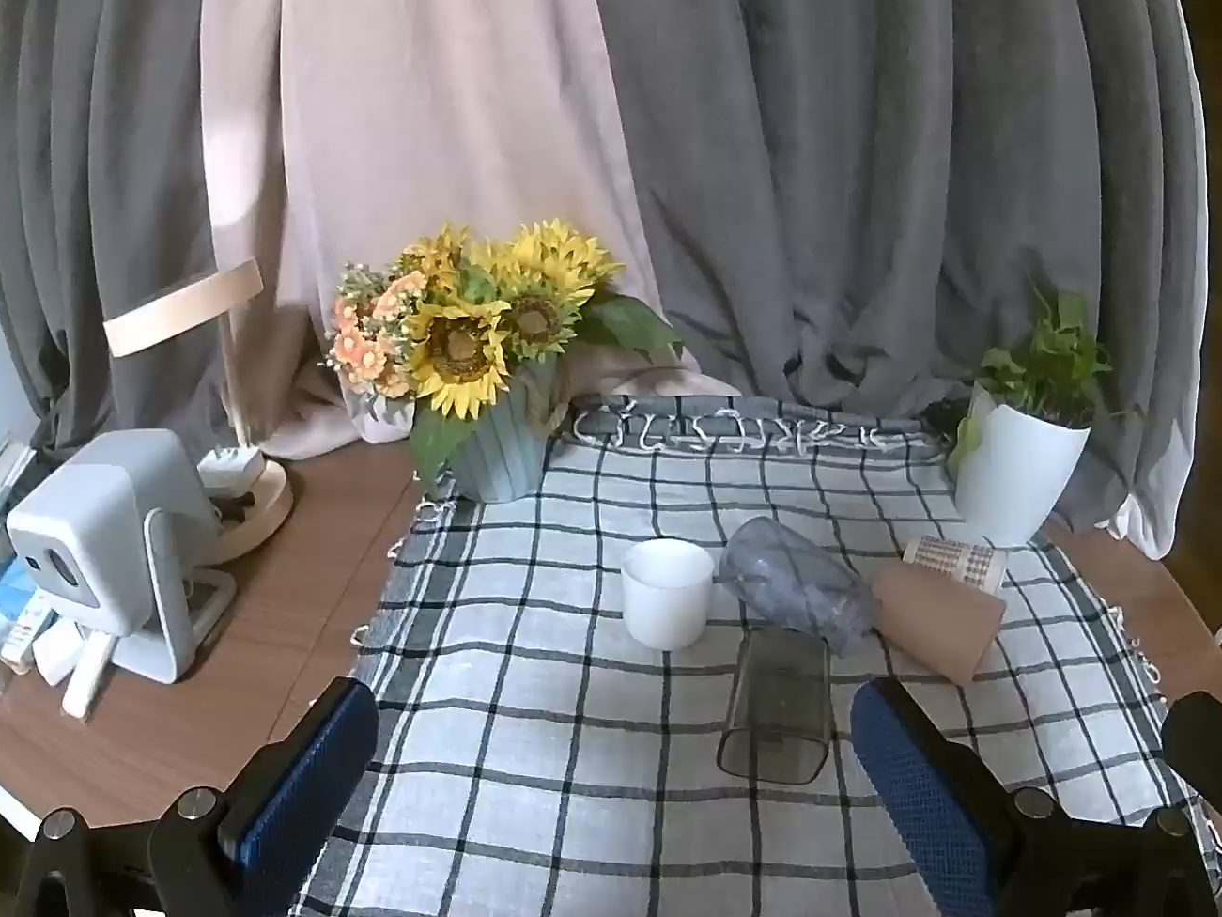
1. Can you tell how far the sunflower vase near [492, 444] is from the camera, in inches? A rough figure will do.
21
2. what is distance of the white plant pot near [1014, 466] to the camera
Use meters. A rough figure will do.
0.47
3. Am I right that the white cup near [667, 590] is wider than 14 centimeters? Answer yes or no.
No.
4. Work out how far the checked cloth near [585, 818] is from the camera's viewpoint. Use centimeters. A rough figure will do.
32
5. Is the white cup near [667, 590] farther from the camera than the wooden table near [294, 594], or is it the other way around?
wooden table
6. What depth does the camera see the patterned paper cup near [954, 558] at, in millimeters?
427
